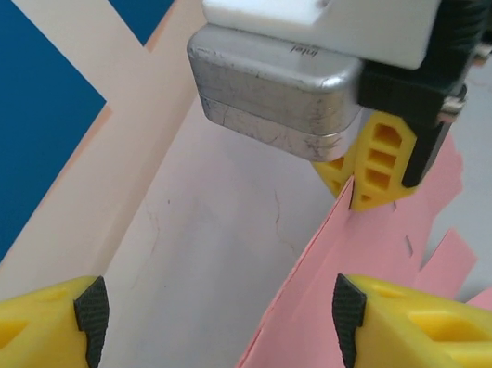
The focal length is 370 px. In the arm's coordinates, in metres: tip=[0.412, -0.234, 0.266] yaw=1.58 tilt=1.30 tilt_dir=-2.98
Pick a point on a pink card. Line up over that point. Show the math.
Pink card: pixel (312, 308)
Spot straight below the gripper: below the image
Offset right in the image ~ -0.001 m
Offset up in the image ~ 0.028 m
Image right, in the arm's axes = (cos(yaw), sin(yaw)) = (cos(1.58), sin(1.58)) = (-0.009, 1.000)
Image up, in the arm's axes = (-sin(yaw), cos(yaw)) = (-1.000, -0.009)
Move = offset right * image right + offset up * image up = -0.001 * (-0.009, 1.000) + 0.028 * (-1.000, -0.009) = (-0.028, -0.001) m
Goal = tip + move = (0.412, -0.234) + (-0.028, -0.001) = (0.384, -0.235) m
Length of the move = sqrt((-0.028)**2 + (-0.001)**2) = 0.028 m
Lined up already (within 0.02 m)? 0.028 >= 0.02, so no
